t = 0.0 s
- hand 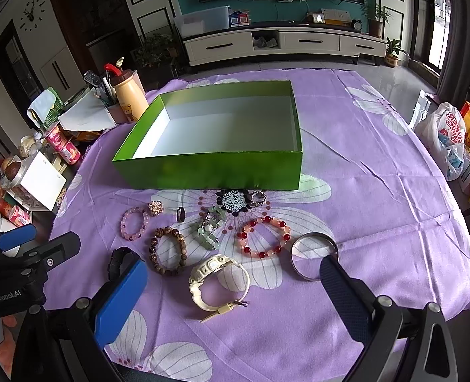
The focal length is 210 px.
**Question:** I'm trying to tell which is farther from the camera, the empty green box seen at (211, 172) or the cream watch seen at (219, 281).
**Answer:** The empty green box.

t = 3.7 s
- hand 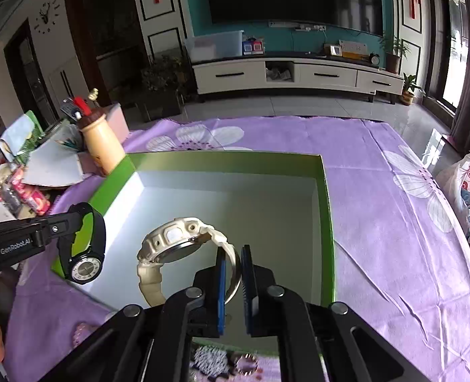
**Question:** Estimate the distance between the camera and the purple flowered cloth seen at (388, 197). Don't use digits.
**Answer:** Twenty-six centimetres.

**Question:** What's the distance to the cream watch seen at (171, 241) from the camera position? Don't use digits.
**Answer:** Ten centimetres.

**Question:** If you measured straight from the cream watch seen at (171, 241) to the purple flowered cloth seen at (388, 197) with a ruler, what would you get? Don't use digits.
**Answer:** Thirty-one centimetres.

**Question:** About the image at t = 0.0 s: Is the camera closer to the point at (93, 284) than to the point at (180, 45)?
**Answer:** Yes.

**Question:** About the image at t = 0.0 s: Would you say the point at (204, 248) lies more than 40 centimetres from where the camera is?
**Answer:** No.

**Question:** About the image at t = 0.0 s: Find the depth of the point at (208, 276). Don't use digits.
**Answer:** Twenty-three centimetres.

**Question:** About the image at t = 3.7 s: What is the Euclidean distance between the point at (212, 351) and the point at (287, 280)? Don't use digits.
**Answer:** Eleven centimetres.

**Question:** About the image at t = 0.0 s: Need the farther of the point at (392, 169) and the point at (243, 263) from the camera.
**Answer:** The point at (392, 169).

